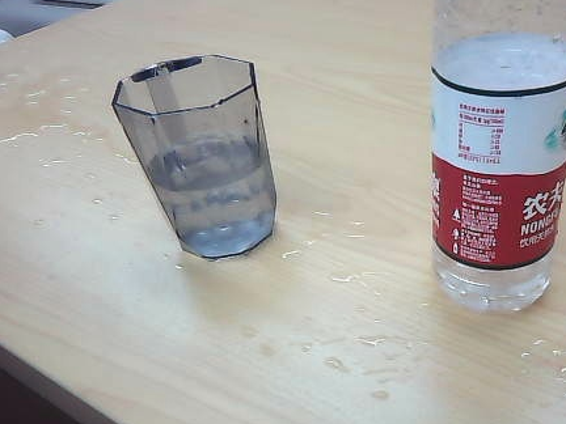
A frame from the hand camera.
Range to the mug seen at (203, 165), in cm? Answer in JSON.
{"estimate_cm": 33.2}
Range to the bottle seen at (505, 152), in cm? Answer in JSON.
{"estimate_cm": 24.5}
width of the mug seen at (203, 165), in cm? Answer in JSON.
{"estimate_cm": 7.1}
